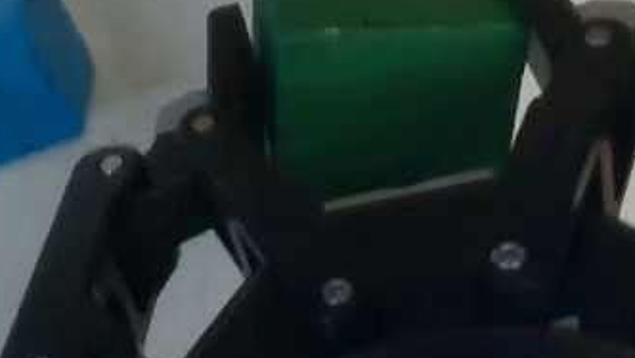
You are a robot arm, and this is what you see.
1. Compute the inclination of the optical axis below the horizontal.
approx. 55°
